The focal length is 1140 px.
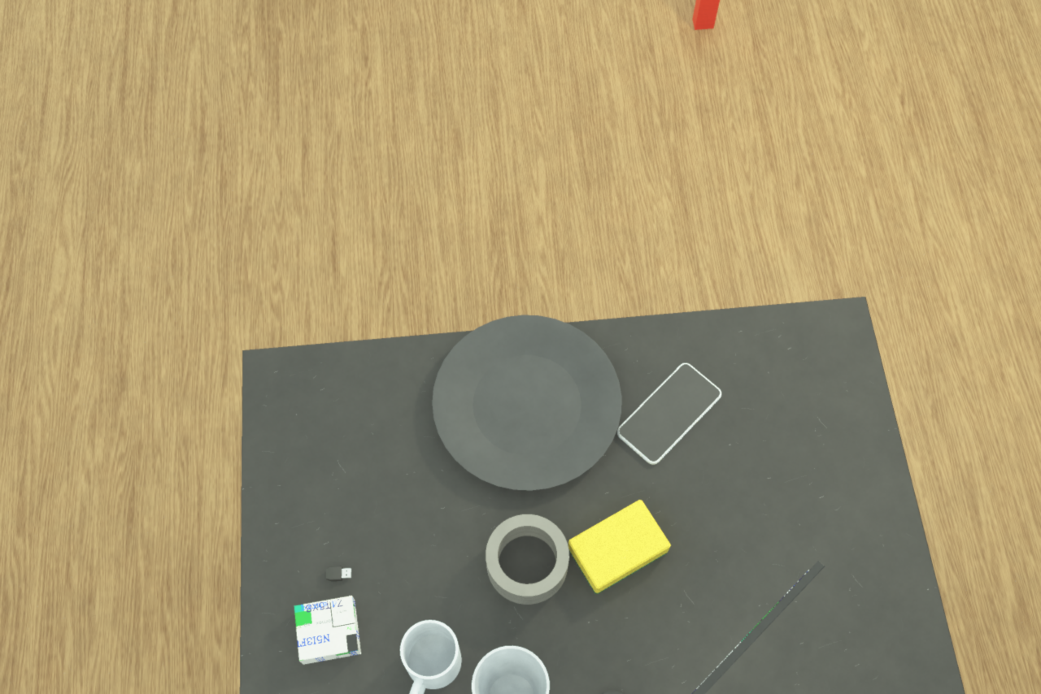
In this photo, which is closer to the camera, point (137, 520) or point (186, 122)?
point (137, 520)

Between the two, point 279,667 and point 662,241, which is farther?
point 662,241

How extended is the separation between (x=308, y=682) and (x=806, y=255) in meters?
1.588

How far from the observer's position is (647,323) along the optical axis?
165.2 cm

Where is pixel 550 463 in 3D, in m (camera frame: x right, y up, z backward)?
(0.040, -0.158, -1.551)

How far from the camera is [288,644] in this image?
1460 mm

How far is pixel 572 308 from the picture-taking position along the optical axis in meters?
2.524

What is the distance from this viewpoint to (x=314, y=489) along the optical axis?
5.075ft

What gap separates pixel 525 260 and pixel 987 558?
1147 mm

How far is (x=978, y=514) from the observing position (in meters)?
2.324

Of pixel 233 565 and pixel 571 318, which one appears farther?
pixel 571 318

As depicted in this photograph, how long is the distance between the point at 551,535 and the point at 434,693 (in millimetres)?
246

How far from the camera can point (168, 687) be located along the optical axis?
218.3cm

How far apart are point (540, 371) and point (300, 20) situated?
5.320ft

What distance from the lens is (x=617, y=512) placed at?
1499 millimetres

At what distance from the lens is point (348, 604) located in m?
1.453

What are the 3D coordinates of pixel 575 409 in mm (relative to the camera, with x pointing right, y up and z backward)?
(76, -88, -1590)
